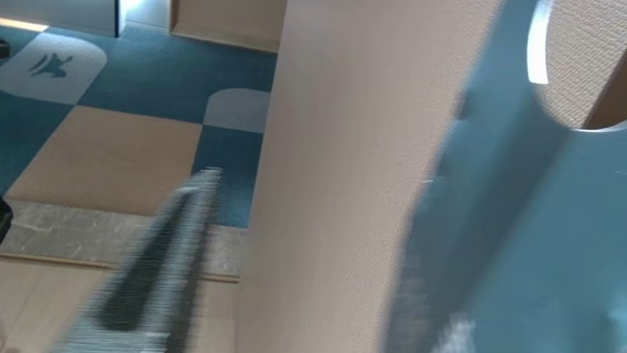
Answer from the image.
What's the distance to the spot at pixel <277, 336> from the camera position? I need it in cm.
about 63.8 centimetres
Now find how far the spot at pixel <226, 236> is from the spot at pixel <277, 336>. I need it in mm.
about 887 millimetres
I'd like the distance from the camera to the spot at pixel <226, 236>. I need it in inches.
about 58.9 inches
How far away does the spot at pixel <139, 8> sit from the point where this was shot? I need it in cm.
about 295.7 centimetres
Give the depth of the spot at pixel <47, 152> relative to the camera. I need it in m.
about 1.752 metres
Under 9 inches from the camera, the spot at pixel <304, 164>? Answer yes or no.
no
